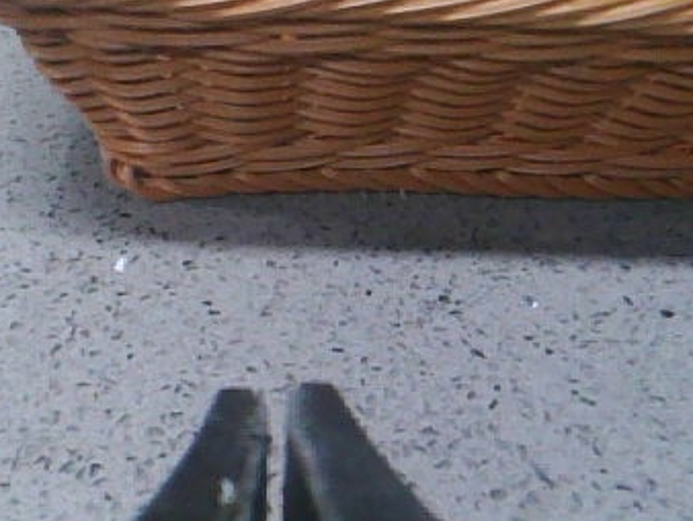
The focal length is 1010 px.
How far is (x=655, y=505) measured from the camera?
6.91 inches

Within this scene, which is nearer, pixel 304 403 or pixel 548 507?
pixel 304 403

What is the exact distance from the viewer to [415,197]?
0.246 meters

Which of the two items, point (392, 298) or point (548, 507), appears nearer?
point (548, 507)

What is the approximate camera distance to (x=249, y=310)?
0.208m

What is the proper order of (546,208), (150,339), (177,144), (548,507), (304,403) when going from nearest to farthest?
(304,403) < (548,507) < (150,339) < (177,144) < (546,208)

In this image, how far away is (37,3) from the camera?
0.177 metres

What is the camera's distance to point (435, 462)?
0.179m

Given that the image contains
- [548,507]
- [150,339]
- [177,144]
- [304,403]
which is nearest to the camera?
[304,403]

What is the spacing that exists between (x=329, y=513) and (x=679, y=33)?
0.440ft

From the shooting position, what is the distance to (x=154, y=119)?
21.4 centimetres

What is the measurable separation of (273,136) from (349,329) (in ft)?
0.159

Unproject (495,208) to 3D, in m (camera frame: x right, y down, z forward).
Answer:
(0.035, -0.013, 0.244)

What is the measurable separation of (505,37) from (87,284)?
9.9cm

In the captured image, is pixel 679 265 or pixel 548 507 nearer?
pixel 548 507

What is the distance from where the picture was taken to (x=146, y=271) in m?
0.216

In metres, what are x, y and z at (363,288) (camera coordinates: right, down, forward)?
(0.004, 0.006, 0.217)

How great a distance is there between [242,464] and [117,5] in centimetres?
11.0

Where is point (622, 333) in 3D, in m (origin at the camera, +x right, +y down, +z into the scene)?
(0.056, 0.015, 0.211)

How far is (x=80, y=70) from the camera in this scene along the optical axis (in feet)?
0.659

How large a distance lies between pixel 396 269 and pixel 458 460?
0.055 m

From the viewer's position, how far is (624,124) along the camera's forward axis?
22.2 centimetres

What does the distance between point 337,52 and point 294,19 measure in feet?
0.044
